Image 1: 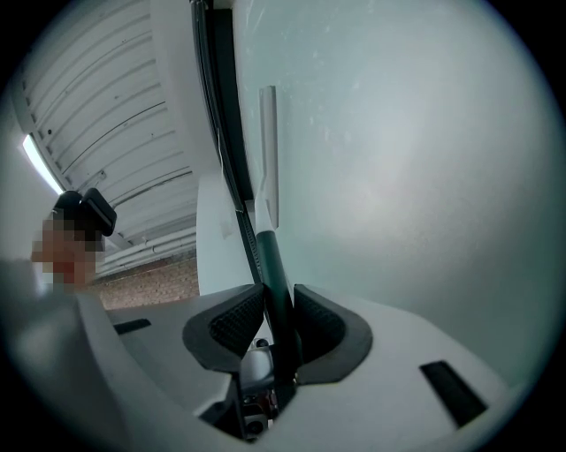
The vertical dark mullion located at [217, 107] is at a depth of 0.298 metres.
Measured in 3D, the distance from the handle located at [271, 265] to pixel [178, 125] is 1.347 metres.
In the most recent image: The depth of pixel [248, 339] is 0.075 metres.
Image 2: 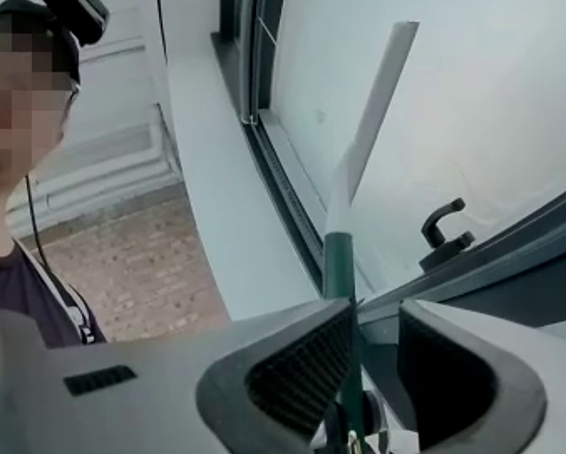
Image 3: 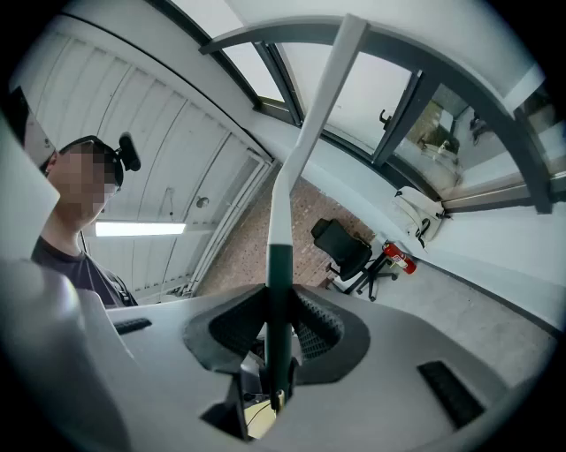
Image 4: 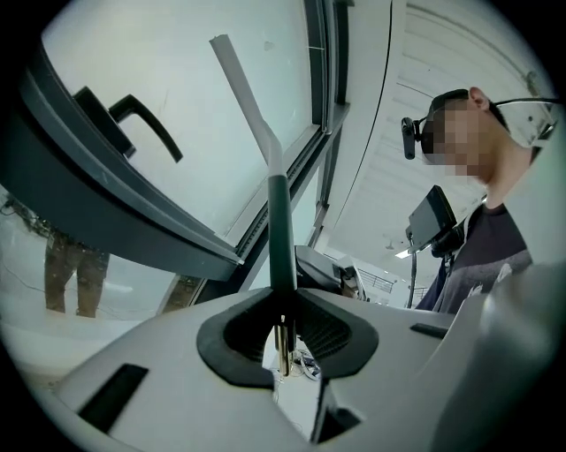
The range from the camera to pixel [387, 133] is 1.093 metres.
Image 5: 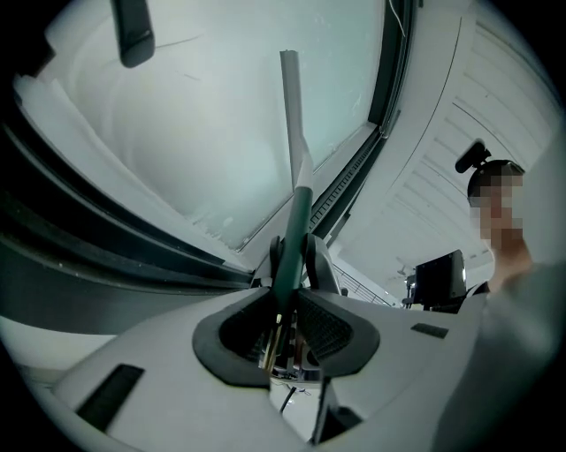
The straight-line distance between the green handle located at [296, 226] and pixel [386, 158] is 1.569 metres.
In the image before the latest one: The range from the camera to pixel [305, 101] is 0.490 metres.
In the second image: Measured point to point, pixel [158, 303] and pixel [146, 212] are 0.684 metres apart.
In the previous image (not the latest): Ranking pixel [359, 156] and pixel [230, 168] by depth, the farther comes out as pixel [359, 156].
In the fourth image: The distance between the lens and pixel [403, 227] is 2.064 metres.
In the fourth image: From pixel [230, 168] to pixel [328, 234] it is 3.152 metres.
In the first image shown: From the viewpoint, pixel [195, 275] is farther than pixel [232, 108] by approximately 1.205 metres.
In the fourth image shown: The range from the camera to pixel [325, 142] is 0.635 metres.
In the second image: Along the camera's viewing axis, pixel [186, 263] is 1.891 metres out.
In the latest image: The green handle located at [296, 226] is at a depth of 0.121 metres.
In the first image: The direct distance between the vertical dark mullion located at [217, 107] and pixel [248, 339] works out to 0.509 metres.
